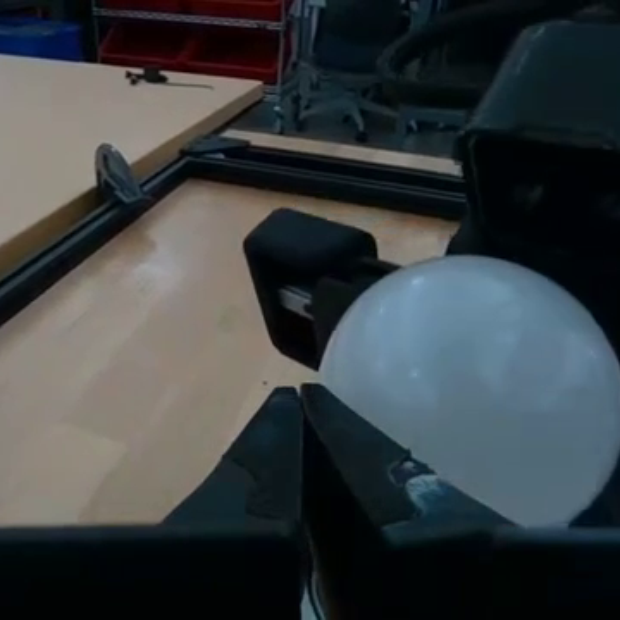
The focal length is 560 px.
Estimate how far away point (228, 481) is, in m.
0.068
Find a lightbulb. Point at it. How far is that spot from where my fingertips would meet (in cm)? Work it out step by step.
Where the fingertips would meet: at (300, 412), depth ≈ 11.0 cm
Lightbulb: at (469, 362), depth ≈ 11.3 cm
Ahead = object depth − fingertip depth = 11.3 − 11.0 = 0.3 cm
Right of the fingertips ≈ 3.4 cm
Down from the fingertips ≈ -1.0 cm
Total distance = √(ahead² + right² + down²) = √(0.3² + 3.4² + (-1.0)²) = 3.6 cm
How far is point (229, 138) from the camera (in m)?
0.634
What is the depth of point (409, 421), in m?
0.112
